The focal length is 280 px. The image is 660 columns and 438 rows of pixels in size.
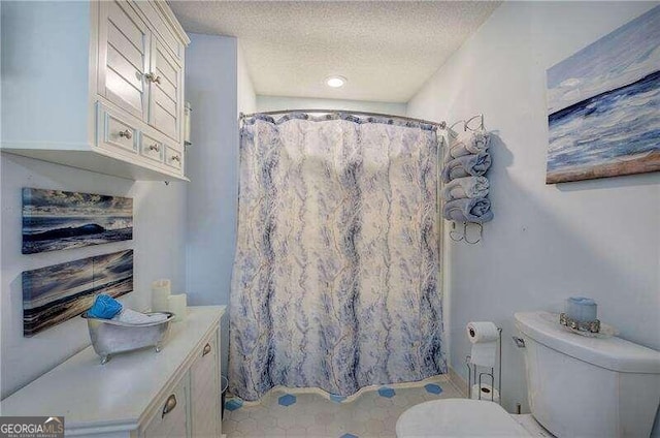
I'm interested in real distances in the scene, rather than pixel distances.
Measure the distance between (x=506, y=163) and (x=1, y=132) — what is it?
77.6 inches

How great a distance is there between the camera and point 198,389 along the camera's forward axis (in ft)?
3.70

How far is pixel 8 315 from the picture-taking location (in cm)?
79

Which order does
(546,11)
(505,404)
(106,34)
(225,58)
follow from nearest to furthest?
(106,34) → (546,11) → (505,404) → (225,58)

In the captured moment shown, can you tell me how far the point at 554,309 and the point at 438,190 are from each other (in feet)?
3.30

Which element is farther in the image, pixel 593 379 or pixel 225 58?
pixel 225 58

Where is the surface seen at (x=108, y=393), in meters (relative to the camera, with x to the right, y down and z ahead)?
(-0.61, 0.48, 0.78)

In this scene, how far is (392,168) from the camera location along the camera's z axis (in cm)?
191

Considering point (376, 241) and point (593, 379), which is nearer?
point (593, 379)

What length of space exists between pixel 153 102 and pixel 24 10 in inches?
14.5

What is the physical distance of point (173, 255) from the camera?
1682 millimetres

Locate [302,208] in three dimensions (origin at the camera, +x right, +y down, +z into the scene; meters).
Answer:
(-0.18, -0.07, 1.83)

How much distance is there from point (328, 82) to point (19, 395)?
8.13 feet

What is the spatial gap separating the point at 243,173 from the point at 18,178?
1.06 metres

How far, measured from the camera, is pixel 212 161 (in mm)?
1863

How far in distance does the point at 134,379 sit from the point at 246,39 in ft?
6.42

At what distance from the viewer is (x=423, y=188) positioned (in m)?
1.93

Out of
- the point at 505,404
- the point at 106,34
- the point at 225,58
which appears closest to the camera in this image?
the point at 106,34

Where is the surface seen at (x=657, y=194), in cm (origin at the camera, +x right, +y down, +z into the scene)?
(103, -8, 89)

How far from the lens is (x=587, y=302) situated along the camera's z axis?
97cm

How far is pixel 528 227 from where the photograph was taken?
1.38 metres

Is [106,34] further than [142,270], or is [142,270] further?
[142,270]

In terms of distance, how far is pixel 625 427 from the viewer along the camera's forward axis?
2.73 ft
